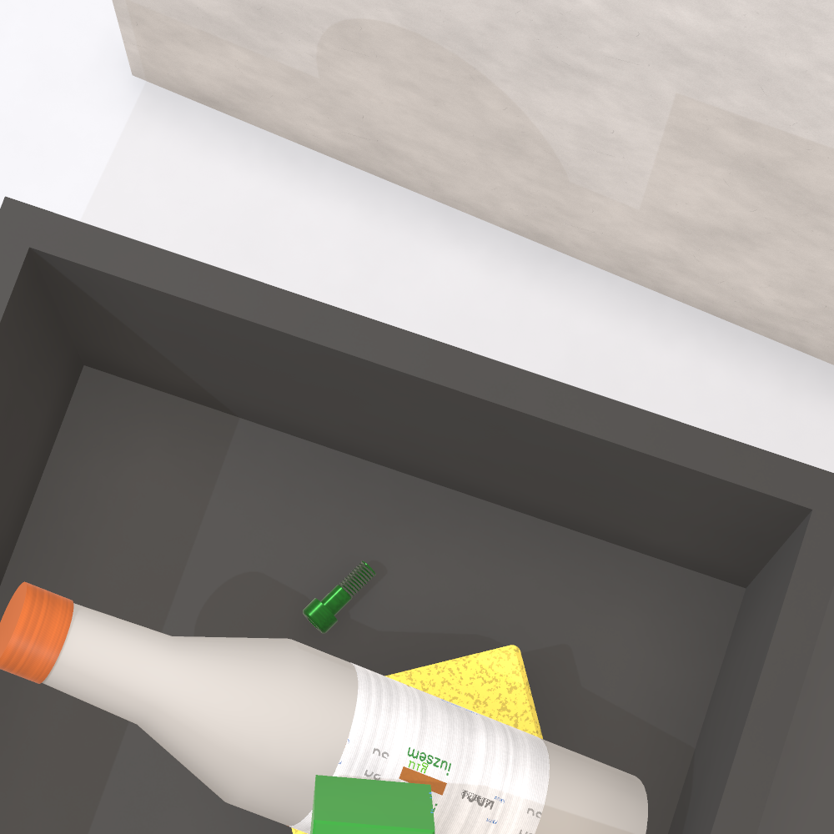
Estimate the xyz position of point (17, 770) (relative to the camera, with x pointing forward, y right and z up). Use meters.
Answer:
(1.027, -0.151, -0.134)

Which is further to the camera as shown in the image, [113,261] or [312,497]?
[312,497]

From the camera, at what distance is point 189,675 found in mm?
905

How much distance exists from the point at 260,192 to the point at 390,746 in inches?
38.87

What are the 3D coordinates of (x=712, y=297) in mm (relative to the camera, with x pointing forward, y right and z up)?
(1807, 197, 80)

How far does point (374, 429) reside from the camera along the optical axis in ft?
3.26

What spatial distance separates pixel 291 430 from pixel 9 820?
18.3 centimetres

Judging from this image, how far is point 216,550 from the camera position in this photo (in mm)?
1046

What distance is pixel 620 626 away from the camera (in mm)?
1042

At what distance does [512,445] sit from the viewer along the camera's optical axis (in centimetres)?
94.2

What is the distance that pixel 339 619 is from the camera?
1.04 metres

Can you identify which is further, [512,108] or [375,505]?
[512,108]

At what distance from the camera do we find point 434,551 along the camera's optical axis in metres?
1.05

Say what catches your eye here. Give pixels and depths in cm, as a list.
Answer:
- bottle [311, 725]: 90.5 cm

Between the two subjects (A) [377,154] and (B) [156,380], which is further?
(A) [377,154]

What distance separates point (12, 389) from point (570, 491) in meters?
0.20

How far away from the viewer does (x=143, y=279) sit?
0.90 m
